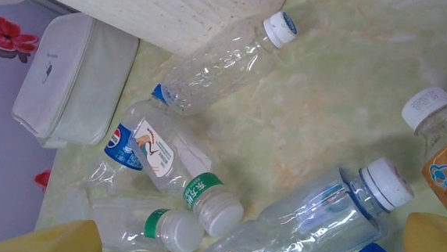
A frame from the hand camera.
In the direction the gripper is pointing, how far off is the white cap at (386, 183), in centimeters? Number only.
8.4
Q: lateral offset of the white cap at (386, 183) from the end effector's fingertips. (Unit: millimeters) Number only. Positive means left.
-86
